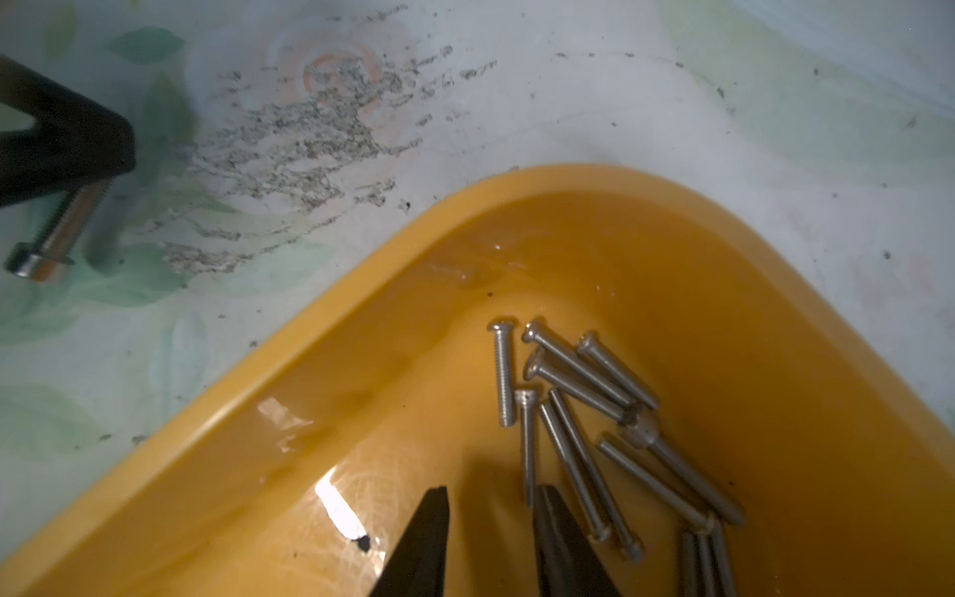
Please say whether the slim silvery metal screws at 570,425 lies to the right of the robot's hand.
[a] No [b] Yes
[b]
Measured only along the gripper's pointing direction, how far away from the fingertips is the slim silvery metal screws at 570,425?
[a] 0.025 meters [b] 0.043 meters
[a]
